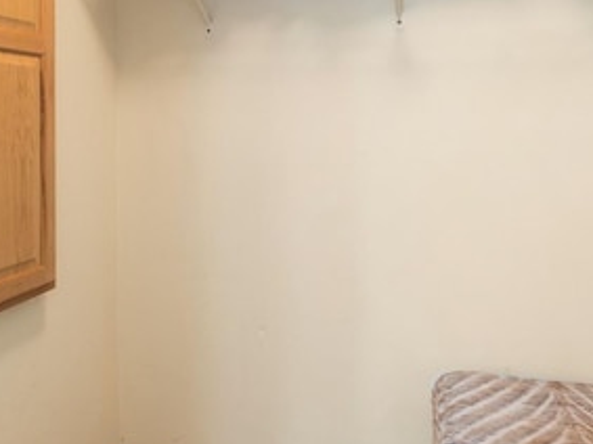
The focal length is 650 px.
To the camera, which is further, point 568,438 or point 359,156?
point 359,156

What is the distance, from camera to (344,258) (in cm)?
199

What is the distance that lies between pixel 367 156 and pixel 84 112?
867 mm

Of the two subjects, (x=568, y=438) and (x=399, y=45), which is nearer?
(x=568, y=438)

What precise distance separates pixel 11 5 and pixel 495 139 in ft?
4.24

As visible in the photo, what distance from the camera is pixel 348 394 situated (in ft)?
6.61

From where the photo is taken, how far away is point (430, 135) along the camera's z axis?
1.89 meters

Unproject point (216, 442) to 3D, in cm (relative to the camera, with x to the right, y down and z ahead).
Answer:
(-27, 74, 214)

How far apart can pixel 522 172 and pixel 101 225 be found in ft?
4.21

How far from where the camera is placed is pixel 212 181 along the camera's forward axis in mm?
2072

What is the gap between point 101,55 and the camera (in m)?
2.03

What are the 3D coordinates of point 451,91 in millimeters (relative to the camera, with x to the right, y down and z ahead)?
(424, -363, 1870)

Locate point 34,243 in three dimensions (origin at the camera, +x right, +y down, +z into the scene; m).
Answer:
(-0.67, 0.06, 1.59)

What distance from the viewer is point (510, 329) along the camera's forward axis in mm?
1876

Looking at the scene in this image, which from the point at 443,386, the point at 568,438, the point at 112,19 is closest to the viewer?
the point at 568,438

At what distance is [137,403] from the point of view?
2210 millimetres

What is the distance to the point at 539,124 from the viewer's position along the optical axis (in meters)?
1.82

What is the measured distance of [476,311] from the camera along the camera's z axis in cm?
190

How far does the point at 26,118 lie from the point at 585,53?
4.73 feet

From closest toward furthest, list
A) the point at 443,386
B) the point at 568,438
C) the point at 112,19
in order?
1. the point at 568,438
2. the point at 443,386
3. the point at 112,19

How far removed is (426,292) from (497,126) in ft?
1.65

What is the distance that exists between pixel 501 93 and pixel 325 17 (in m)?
0.55
